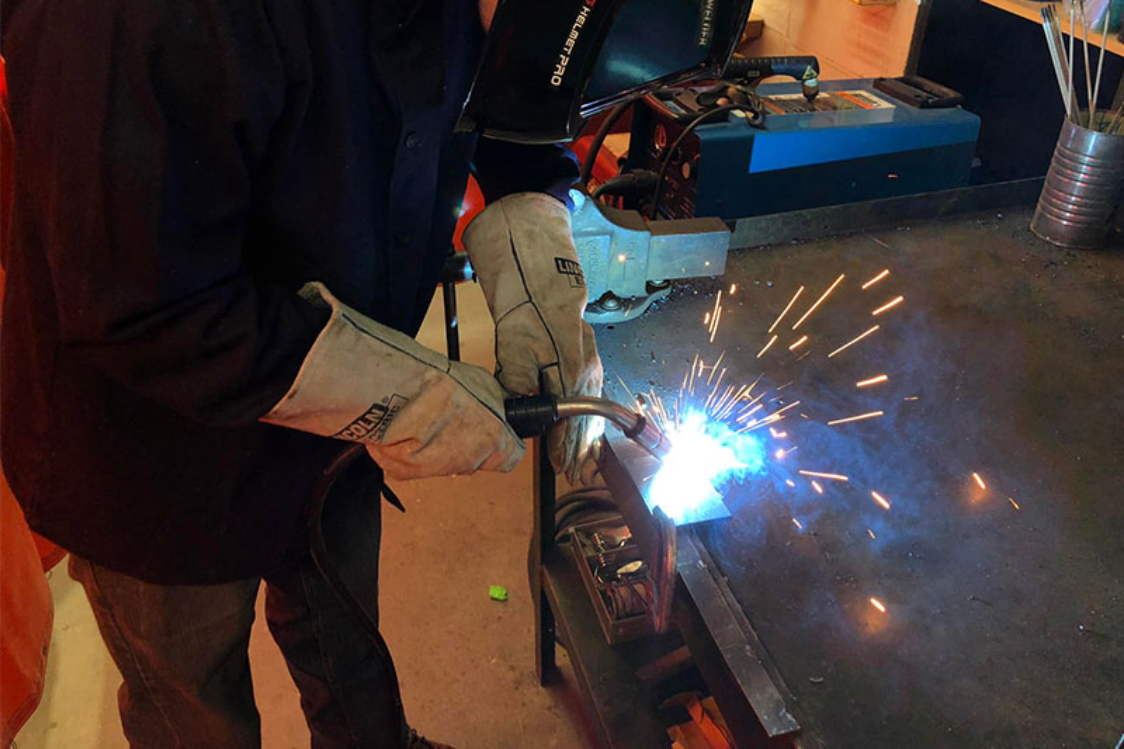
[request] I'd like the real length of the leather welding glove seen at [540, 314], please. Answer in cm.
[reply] 30.5
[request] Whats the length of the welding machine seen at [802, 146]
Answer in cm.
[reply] 51.4
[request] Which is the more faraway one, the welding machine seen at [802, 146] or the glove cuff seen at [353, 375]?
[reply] welding machine
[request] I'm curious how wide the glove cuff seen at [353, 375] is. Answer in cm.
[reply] 14.5
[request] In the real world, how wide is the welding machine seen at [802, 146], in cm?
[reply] 17.8
